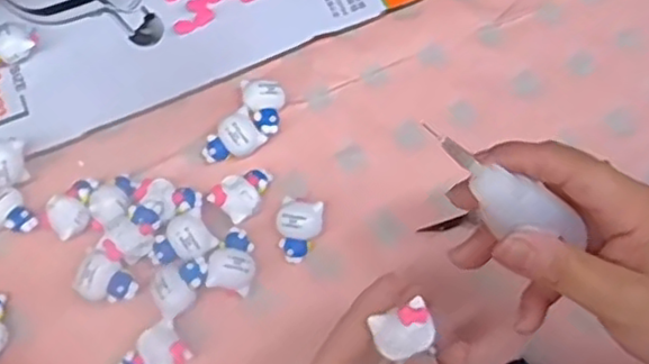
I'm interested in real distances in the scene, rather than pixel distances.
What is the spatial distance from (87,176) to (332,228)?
0.14 meters

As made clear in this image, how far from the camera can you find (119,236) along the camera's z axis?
380mm

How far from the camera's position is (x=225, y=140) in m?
0.41

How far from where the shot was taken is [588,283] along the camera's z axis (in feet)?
0.96

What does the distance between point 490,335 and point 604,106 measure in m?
0.16

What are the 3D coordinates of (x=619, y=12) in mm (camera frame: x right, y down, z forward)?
(194, -111, 464)

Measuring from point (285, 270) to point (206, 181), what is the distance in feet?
0.22

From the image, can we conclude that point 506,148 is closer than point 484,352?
Yes

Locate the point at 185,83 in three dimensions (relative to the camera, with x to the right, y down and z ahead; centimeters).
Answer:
(-8.2, -5.8, 42.5)

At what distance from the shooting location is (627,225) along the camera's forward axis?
288 millimetres

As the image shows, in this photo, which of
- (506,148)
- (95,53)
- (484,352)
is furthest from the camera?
(95,53)

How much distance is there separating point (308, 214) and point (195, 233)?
6.1cm

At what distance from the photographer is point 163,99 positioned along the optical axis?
1.390ft

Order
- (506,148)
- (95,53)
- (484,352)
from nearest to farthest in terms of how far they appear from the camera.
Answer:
(506,148) < (484,352) < (95,53)

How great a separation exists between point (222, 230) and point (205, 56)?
105mm

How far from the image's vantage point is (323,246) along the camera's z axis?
1.337 ft

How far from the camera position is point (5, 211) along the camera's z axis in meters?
0.39

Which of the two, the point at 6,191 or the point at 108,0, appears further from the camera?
the point at 108,0

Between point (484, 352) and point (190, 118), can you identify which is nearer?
point (484, 352)

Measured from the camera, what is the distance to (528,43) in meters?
0.45

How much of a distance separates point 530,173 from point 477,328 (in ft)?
0.42

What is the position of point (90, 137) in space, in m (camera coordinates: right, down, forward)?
(-0.136, -0.026, 0.424)

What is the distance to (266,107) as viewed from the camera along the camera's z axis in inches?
16.53
